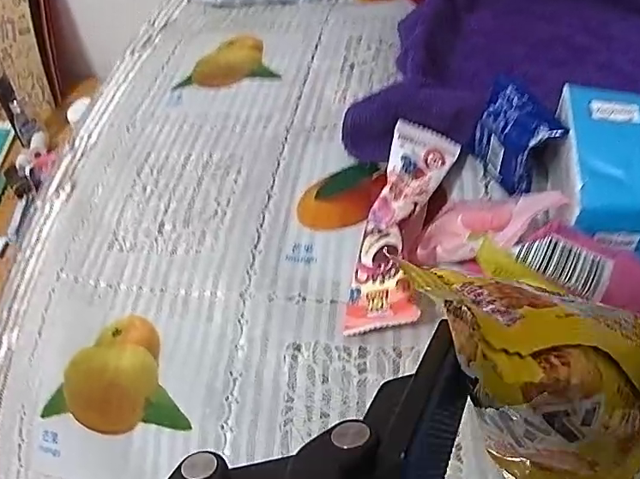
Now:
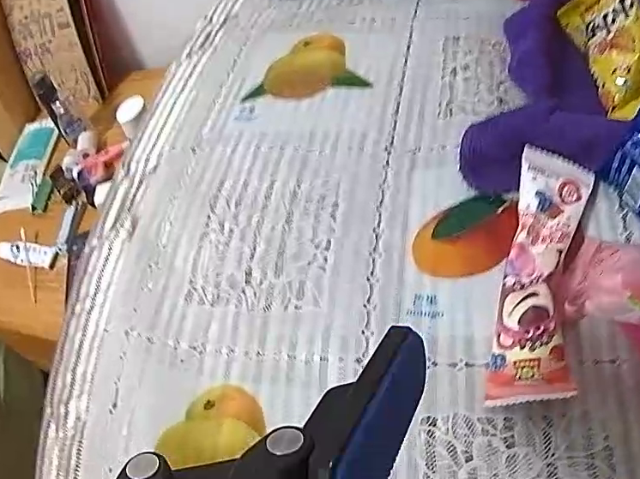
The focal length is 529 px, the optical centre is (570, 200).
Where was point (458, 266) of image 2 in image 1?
[334, 220]
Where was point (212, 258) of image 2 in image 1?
[133, 214]
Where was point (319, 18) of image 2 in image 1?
[244, 23]
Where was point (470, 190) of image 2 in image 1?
[351, 159]
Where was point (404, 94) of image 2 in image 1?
[307, 84]
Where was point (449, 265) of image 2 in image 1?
[326, 219]
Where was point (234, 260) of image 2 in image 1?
[151, 215]
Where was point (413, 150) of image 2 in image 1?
[308, 129]
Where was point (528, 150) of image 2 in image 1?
[401, 123]
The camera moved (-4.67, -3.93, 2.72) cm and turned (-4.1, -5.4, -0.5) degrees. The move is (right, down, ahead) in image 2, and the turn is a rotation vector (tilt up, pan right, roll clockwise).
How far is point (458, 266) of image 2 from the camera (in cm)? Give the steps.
Same point in image 1: (334, 220)
Lens distortion: too large to triangulate
Depth ≈ 23.8 cm
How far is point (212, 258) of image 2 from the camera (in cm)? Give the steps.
Same point in image 1: (133, 214)
Lens distortion: too large to triangulate
Depth ≈ 21.5 cm
